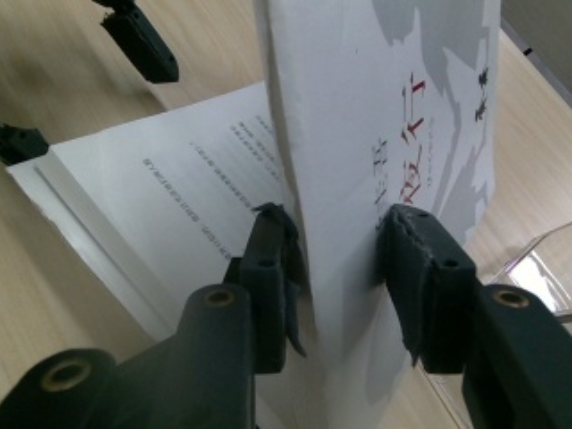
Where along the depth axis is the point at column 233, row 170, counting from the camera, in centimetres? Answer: 21.5 centimetres.
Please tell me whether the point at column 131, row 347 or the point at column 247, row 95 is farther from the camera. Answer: The point at column 247, row 95.
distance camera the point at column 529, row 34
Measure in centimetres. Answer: 134.2 centimetres.
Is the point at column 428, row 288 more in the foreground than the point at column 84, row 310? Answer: Yes.
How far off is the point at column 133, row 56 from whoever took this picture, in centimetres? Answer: 21.5 centimetres.
